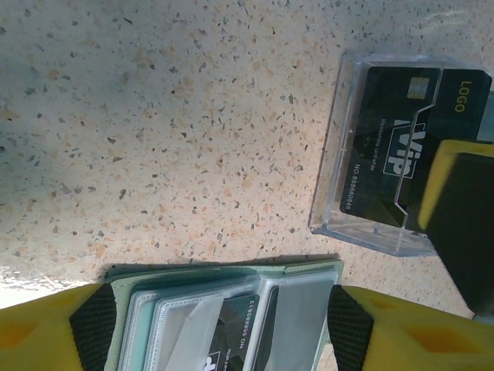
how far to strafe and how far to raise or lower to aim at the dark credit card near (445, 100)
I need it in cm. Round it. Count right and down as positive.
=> 11, -3
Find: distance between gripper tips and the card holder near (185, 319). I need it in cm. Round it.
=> 6
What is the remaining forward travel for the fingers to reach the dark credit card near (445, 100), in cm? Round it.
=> 10
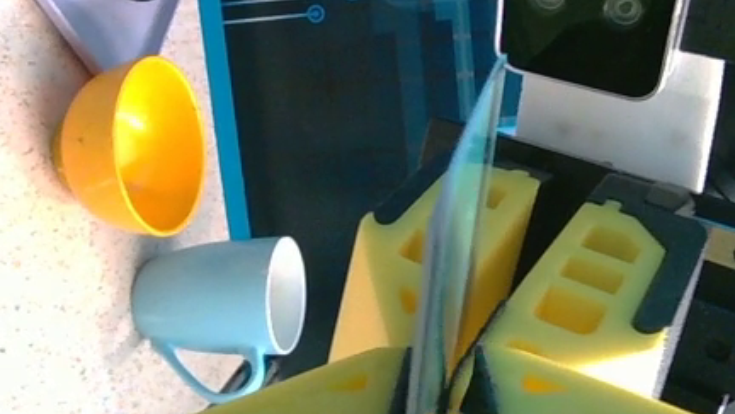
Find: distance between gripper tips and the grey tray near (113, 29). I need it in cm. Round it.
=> 44
